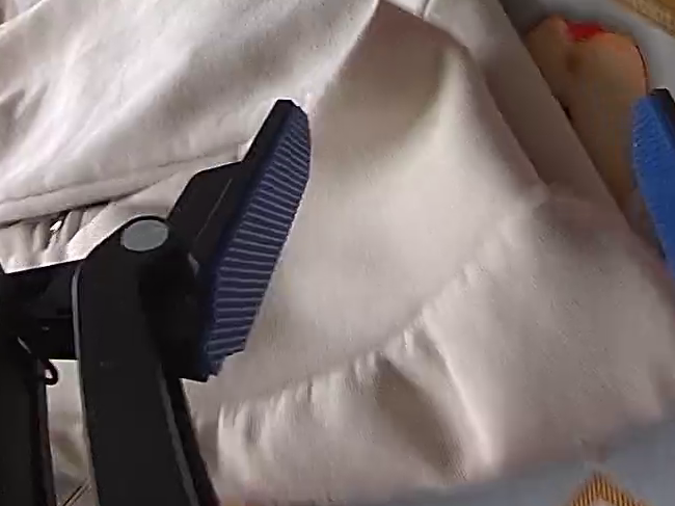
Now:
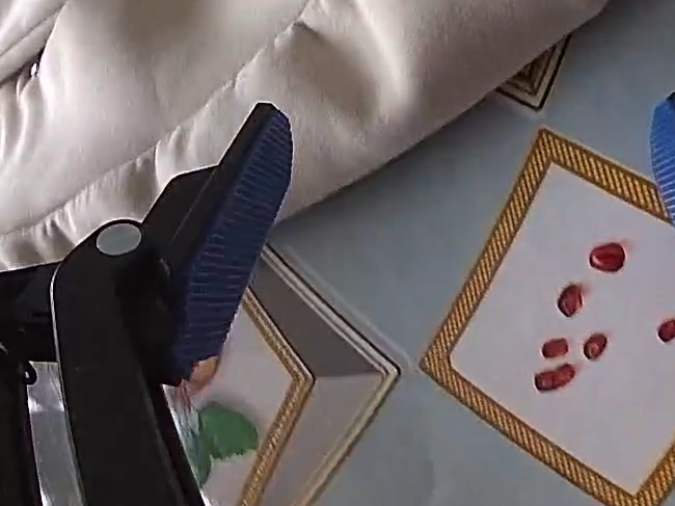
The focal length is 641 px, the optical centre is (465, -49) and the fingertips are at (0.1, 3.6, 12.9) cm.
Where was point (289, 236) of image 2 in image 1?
[351, 504]
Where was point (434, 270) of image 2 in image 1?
out of view
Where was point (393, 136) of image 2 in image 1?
[472, 488]
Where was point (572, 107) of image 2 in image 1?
[624, 461]
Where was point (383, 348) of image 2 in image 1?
out of view
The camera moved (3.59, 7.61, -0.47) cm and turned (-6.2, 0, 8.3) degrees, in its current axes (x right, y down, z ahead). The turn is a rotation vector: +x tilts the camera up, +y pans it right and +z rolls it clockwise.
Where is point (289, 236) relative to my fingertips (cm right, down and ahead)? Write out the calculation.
Match in image 1: (351, 504)
Lens distortion: too large to triangulate
Estimated depth ≈ 16.7 cm
Right of the camera ≈ -5.1 cm
Down from the camera ≈ 8.2 cm
From the fingertips = (right, down, depth) - fingertips = (-5.1, 8.2, 16.7) - (0.1, 3.6, 12.9) = (-5.2, 4.6, 3.8) cm
Between the fingers? no
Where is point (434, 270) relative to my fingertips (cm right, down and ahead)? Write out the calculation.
Match in image 1: out of view, so can't triangulate
Estimated depth ≈ 14.2 cm
Right of the camera ≈ -0.8 cm
Down from the camera ≈ 7.8 cm
From the fingertips = (right, down, depth) - fingertips = (-0.8, 7.8, 14.2) - (0.1, 3.6, 12.9) = (-0.9, 4.2, 1.3) cm
Between the fingers? no
